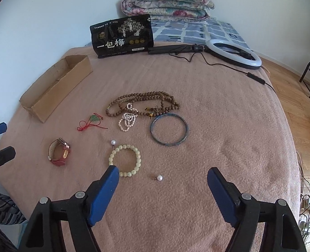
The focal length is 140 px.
Which sits further from the lens, the single pearl at (159, 178) or point (234, 190)?
Answer:
the single pearl at (159, 178)
Which sits further from the lens, point (103, 193) or point (70, 178)?
Answer:
point (70, 178)
Which sits further from the lens, point (120, 133) or point (127, 183)?
Answer:
point (120, 133)
